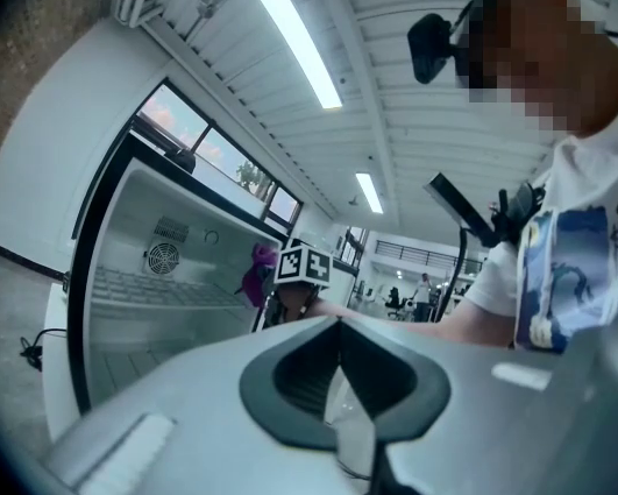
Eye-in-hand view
Operator: Does the gap between the lens and pixel x=447, y=249 exceed 1 m?
A) No B) Yes
Robot: B
Operator: Which is at less depth: pixel x=219, y=250 or pixel x=277, y=163?
A) pixel x=277, y=163 B) pixel x=219, y=250
Robot: B
Operator: i need the depth for pixel x=274, y=143
A) 4.69 m B) 0.79 m C) 1.44 m D) 2.60 m
Robot: D
Operator: What's the distance from my viewpoint to pixel x=233, y=174?
A) 0.72 m B) 5.01 m C) 1.38 m D) 2.63 m
Robot: D
Operator: Answer this for the image: pixel x=291, y=188 closer to the camera than pixel x=384, y=70?
A) No B) Yes
Robot: A
Operator: What's the 3D distance pixel x=274, y=143 to pixel x=233, y=174?
A) 0.82 m B) 0.51 m C) 1.34 m D) 2.19 m
Robot: A
